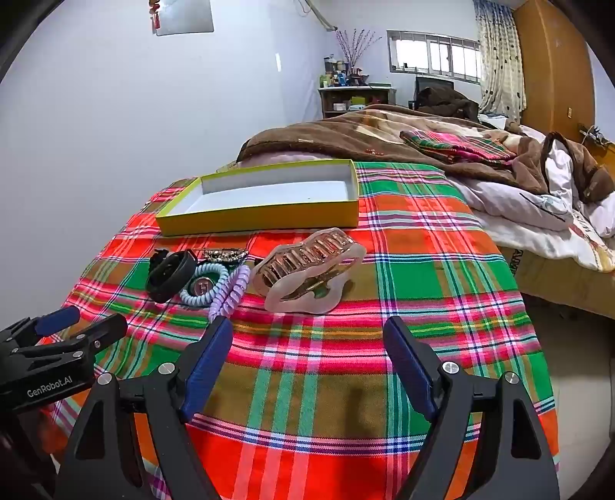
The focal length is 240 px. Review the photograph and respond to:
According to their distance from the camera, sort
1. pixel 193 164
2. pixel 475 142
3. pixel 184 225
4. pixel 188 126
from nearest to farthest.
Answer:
pixel 184 225 → pixel 475 142 → pixel 188 126 → pixel 193 164

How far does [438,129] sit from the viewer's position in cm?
87.4

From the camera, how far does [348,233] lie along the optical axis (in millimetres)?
253

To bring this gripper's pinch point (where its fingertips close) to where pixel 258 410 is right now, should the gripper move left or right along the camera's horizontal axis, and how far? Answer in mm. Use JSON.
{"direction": "left", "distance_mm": 31}

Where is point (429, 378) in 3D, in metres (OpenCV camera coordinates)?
(0.043, 0.042, 0.066)

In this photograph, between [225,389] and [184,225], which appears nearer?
[225,389]

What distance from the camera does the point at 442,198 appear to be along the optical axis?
0.965 feet

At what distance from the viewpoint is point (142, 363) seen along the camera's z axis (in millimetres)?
150

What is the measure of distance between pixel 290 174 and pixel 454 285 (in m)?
0.30

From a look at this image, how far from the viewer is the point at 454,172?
0.46 m

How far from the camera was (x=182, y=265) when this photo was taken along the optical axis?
0.673 feet

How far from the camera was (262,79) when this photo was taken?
129.2cm

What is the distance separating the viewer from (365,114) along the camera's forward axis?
0.99 m

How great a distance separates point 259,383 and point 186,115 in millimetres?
1265

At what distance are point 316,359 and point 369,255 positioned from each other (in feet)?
0.37

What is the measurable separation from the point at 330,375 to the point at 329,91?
2629mm

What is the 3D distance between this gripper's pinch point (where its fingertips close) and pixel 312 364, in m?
0.04

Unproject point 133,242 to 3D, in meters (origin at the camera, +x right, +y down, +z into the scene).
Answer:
(-0.275, -0.024, 0.303)

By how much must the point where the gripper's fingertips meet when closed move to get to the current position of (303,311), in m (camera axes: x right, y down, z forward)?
(-0.003, 0.005, 0.053)

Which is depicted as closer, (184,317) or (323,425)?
(323,425)

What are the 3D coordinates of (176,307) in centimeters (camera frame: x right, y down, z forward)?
(-12.4, 4.7, 20.0)

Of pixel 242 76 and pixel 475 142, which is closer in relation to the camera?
pixel 475 142

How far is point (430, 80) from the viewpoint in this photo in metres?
1.68

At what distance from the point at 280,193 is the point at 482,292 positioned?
0.980 ft

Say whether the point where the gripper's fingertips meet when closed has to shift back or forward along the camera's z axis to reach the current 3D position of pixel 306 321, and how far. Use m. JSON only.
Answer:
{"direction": "forward", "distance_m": 0.046}

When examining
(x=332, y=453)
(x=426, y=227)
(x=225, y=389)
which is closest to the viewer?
(x=332, y=453)

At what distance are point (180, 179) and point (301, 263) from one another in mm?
1145
